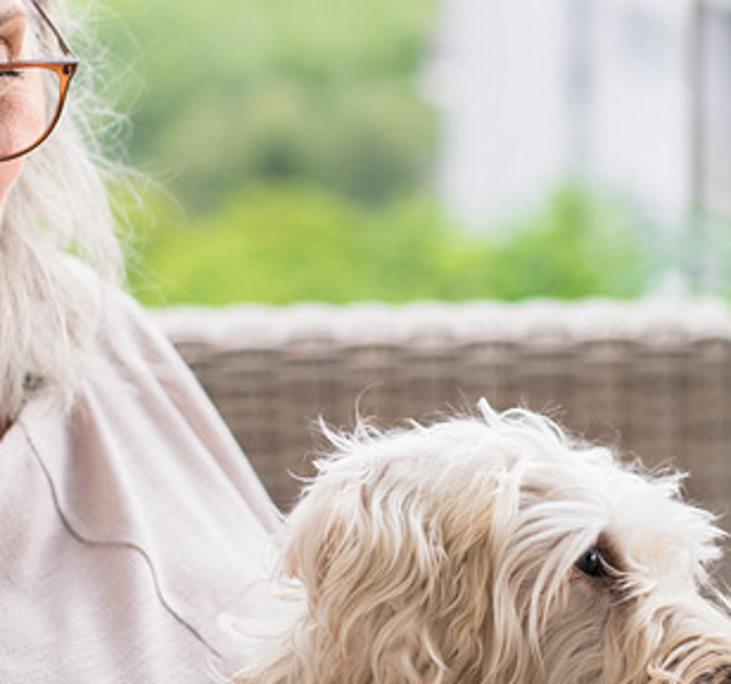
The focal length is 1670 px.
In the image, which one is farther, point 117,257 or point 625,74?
point 625,74

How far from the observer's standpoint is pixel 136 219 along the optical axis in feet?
7.34

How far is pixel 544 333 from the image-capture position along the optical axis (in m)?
2.17

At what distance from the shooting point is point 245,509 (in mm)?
1761

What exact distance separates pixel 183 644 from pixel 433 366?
0.69m

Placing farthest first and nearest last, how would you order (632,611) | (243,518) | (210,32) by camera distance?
1. (210,32)
2. (243,518)
3. (632,611)

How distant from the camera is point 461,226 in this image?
3.99 meters

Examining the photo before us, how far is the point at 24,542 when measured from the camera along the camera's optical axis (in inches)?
59.7

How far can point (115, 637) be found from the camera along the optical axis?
1.49 m

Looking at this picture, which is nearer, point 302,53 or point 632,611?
point 632,611

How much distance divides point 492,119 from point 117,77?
218cm

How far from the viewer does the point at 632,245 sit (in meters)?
3.71

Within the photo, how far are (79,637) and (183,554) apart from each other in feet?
0.62

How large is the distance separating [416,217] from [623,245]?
546 mm

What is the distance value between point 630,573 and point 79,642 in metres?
0.49

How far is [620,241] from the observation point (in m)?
3.73

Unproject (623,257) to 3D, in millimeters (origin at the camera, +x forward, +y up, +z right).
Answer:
(3679, 179, 555)

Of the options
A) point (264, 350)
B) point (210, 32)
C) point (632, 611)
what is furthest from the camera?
point (210, 32)

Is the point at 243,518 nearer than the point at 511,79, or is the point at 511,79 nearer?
the point at 243,518

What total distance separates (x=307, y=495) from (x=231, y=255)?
258 centimetres

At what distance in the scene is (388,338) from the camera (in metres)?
2.14

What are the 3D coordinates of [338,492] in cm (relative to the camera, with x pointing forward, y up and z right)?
(139, -13, -2)

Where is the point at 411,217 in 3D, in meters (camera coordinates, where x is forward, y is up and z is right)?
(4.03, 0.29, 0.11)
